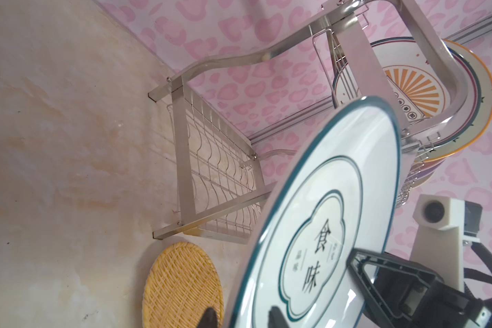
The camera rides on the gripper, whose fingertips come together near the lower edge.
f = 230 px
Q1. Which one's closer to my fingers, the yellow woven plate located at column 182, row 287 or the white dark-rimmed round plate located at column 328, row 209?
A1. white dark-rimmed round plate

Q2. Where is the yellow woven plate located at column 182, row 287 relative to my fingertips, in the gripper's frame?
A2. left: 94 mm, down: 207 mm and forward: 195 mm

